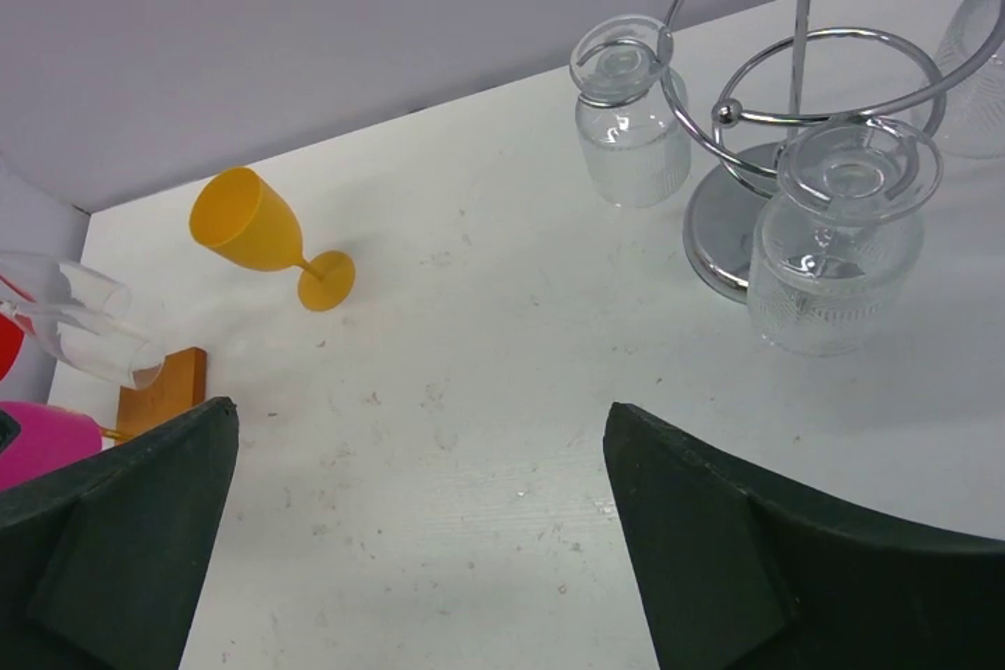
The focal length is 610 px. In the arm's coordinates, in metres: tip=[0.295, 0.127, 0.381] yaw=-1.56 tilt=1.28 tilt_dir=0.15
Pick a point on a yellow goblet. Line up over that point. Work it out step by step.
Yellow goblet: at (244, 226)
Spot straight below the gripper: (633, 522)
Gap right in the image ≈ -0.274 m
Gap up in the image ≈ 0.244 m
Image right, in the arm's axes = (cos(yaw), sin(yaw)) = (cos(-1.56), sin(-1.56)) = (0.011, -1.000)
Image up, in the arm's axes = (-sin(yaw), cos(yaw)) = (1.000, 0.011)
Move = gap right × image right + gap up × image up = -0.274 × (0.011, -1.000) + 0.244 × (1.000, 0.011) = (0.241, 0.277) m
New position = tip + move = (0.295, 0.127) + (0.241, 0.277) = (0.536, 0.404) m
Distance to move = √(0.241² + 0.277²) = 0.367 m
Lined up already (within 0.02 m)? 0.367 ≥ 0.02, so no
